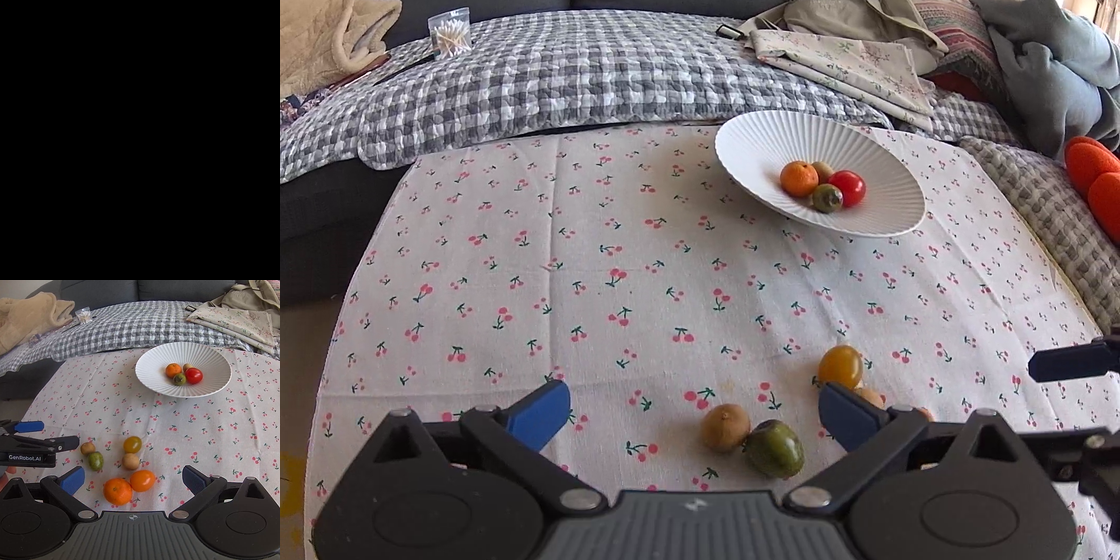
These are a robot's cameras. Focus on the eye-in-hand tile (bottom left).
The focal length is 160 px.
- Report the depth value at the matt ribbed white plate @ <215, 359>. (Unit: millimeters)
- 336mm
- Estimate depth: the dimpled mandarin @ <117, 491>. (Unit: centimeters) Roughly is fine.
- 20cm
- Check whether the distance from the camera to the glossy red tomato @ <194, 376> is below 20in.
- Yes
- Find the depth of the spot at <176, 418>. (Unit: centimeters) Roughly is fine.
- 30cm
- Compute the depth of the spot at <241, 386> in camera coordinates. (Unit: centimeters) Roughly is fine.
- 32cm
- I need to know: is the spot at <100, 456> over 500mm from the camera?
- No
